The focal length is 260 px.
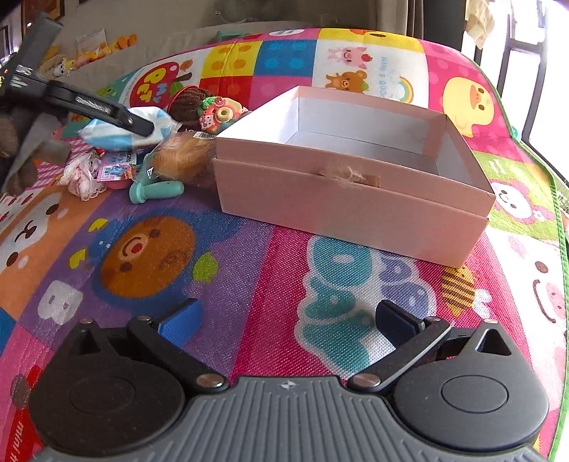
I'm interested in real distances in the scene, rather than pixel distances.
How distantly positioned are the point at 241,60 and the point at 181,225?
0.35 meters

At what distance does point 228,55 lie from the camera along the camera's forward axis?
38.8 cm

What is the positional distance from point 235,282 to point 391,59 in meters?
0.44

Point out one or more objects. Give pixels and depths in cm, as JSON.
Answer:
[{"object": "colourful play mat", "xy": [249, 284], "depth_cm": 16.9}, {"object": "pink frilly cloth", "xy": [84, 176], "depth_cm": 22.3}, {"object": "teal toy", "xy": [157, 190], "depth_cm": 22.7}, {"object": "wrapped bun", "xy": [185, 160], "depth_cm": 22.8}]

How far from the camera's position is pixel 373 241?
18.5 centimetres

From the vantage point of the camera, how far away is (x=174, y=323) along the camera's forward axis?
98mm

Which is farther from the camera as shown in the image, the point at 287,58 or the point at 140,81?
the point at 140,81

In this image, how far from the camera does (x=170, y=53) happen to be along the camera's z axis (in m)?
0.88

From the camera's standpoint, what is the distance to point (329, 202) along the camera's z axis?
173 millimetres

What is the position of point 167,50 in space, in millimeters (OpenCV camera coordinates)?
(-543, -853, 877)

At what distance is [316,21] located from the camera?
89.5 centimetres

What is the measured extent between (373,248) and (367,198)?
4.5 centimetres

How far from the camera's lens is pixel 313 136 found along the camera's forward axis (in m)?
0.33

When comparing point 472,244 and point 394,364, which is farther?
point 472,244

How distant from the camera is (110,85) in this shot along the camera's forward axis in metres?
0.45

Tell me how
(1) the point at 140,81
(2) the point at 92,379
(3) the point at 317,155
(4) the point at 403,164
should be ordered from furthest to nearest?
(1) the point at 140,81, (4) the point at 403,164, (3) the point at 317,155, (2) the point at 92,379

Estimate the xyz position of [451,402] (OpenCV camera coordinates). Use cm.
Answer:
(3.7, 3.6, 4.3)

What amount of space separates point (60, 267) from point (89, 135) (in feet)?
0.45
